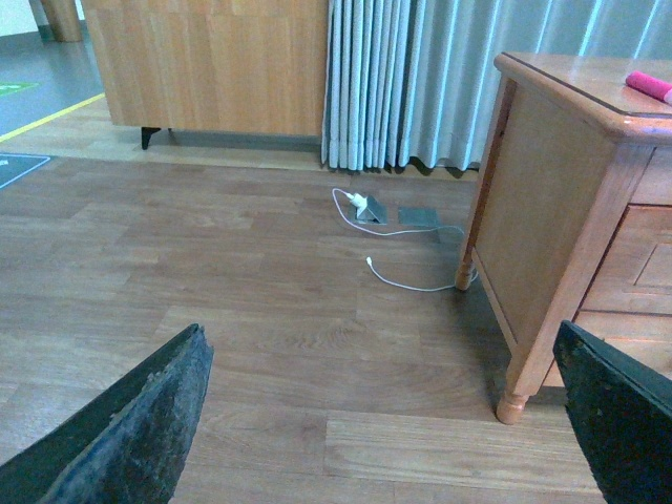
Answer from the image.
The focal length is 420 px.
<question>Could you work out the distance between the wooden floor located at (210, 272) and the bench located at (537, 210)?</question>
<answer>Around 753mm.</answer>
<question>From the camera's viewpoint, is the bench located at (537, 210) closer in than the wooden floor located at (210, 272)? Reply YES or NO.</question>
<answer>YES.</answer>
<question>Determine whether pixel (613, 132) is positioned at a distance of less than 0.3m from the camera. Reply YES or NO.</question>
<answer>NO.</answer>
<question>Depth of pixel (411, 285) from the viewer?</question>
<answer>About 1032mm from the camera.</answer>
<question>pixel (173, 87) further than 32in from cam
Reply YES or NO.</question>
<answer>YES.</answer>
